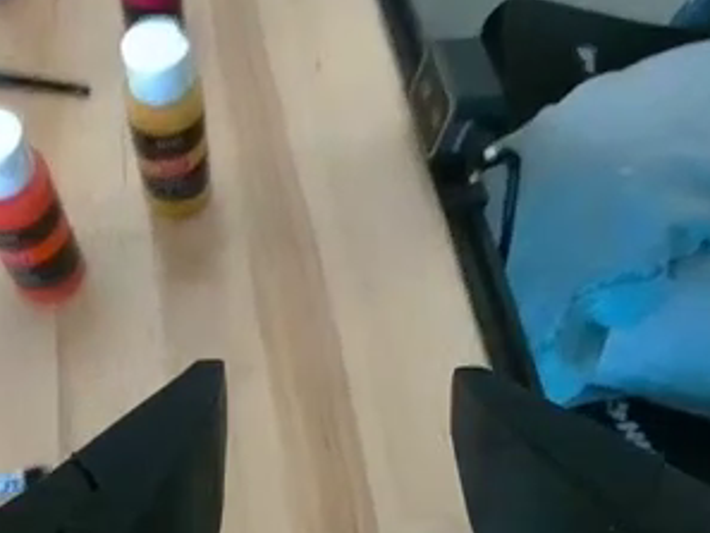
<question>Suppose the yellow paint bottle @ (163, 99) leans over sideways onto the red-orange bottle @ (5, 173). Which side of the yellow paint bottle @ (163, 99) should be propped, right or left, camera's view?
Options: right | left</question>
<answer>left</answer>
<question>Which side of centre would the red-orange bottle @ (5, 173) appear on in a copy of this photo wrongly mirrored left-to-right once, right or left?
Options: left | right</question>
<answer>right</answer>
